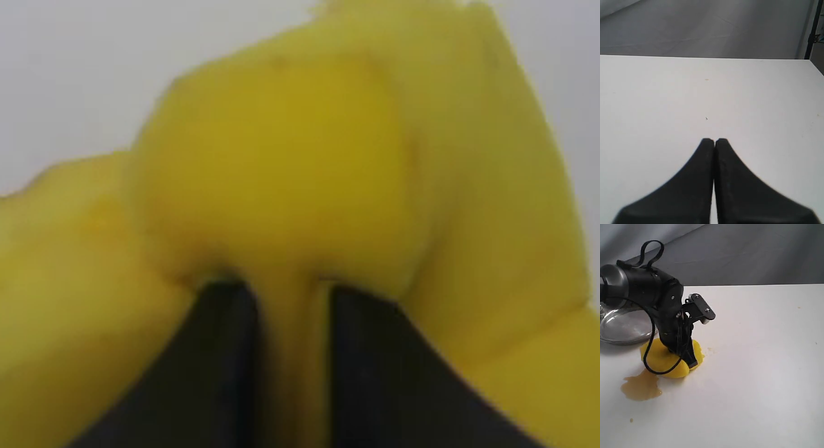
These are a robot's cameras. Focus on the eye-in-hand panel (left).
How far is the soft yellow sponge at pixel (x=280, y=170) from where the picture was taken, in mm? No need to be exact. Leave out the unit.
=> 107
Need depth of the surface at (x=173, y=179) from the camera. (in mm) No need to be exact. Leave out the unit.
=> 111
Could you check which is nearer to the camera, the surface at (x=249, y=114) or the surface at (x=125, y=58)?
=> surface at (x=249, y=114)
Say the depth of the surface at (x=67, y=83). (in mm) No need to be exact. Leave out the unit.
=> 165
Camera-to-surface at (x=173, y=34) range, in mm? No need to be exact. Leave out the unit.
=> 159
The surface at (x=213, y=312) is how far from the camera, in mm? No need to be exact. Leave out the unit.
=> 103
